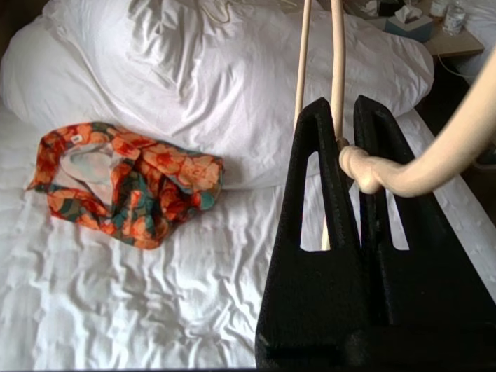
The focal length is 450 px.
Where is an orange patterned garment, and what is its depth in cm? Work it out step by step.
Location: (127, 186)
Opposite edges: (109, 234), (139, 135)
Size in pixels = √((139 − 109)² + (234 − 135)²) = 103 px
Physical size ≈ 22.3 cm
Depth = focal length × physical size ÷ size in pixels = 450 × 22.3 ÷ 103 = 97.4 cm
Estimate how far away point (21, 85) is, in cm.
115.2
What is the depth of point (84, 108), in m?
1.078
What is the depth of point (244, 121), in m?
1.023
